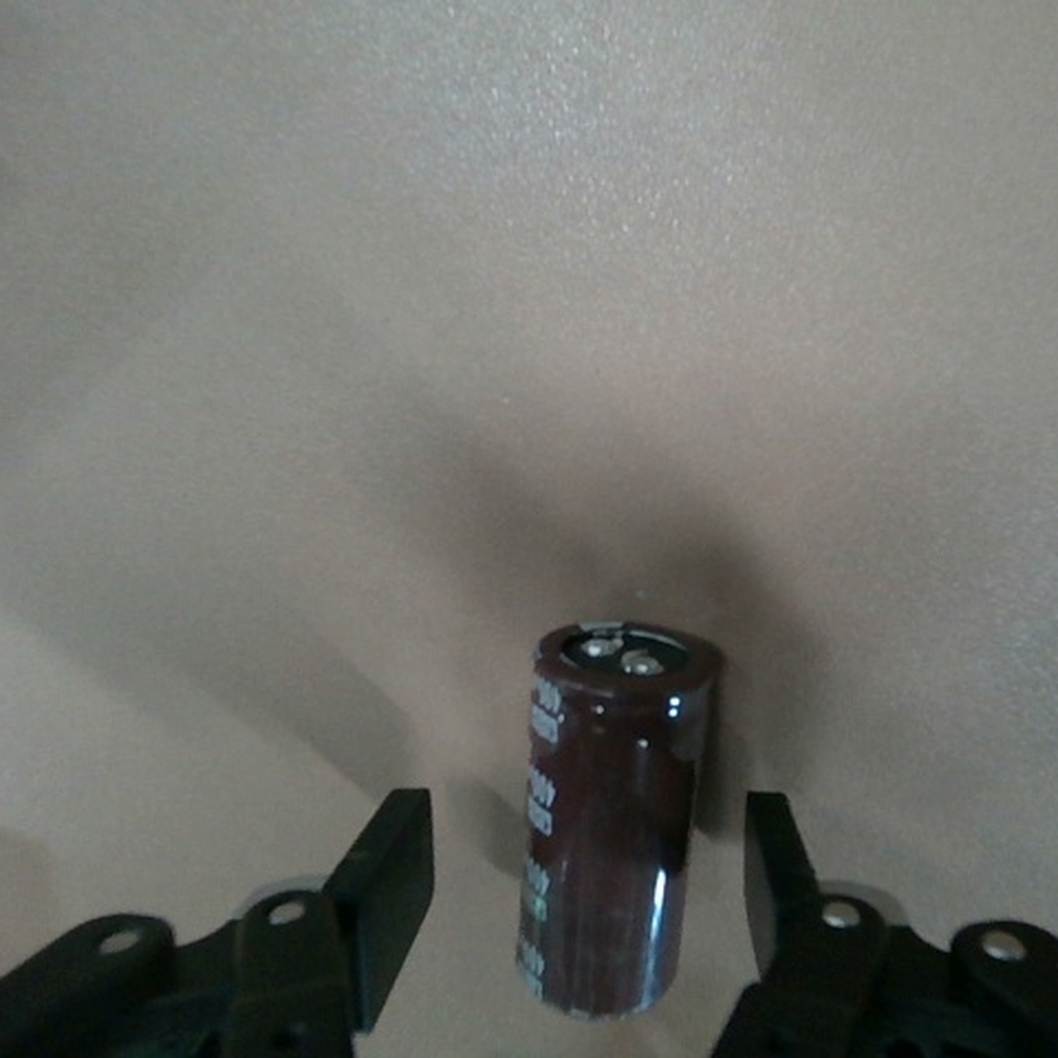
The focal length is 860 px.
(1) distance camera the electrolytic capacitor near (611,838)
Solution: 13.9 centimeters
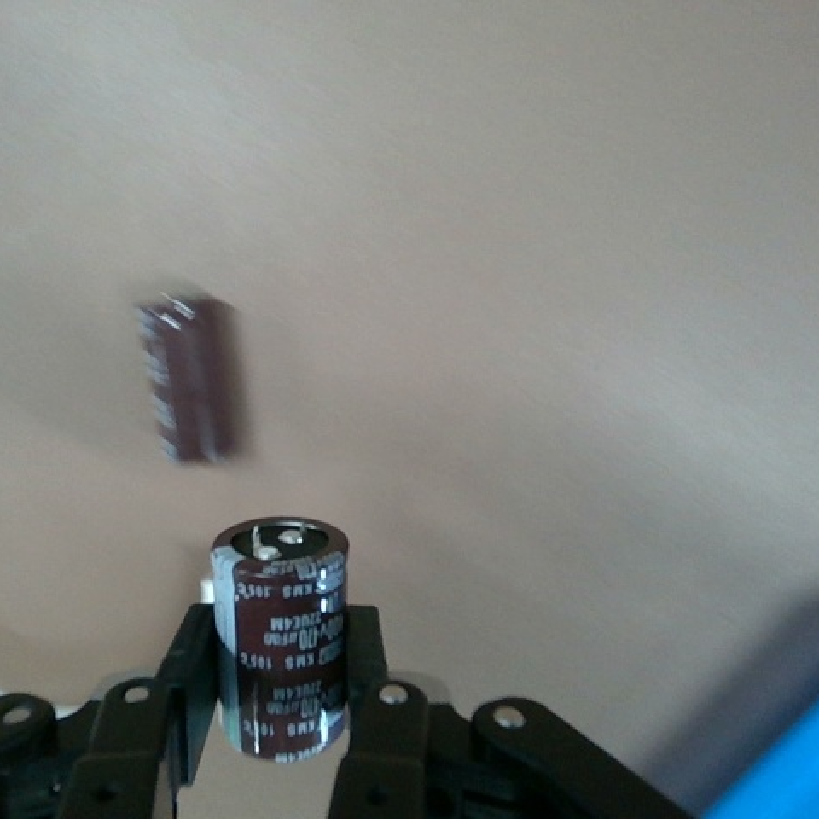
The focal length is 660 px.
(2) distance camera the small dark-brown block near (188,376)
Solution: 24.8 centimeters
